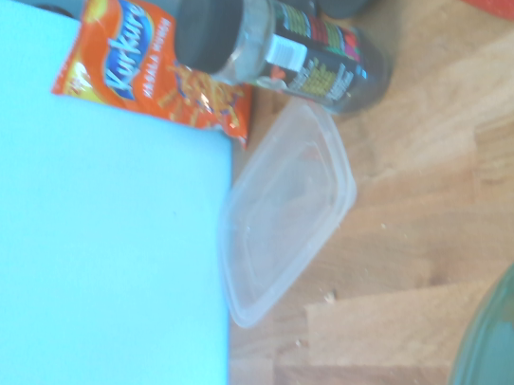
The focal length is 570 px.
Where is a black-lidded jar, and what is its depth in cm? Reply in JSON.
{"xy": [237, 35], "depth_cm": 35.1}
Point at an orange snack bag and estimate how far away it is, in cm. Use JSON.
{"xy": [120, 64], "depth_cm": 57.5}
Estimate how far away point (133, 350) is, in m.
0.536
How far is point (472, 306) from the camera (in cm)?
34.4
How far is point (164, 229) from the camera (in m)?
0.588
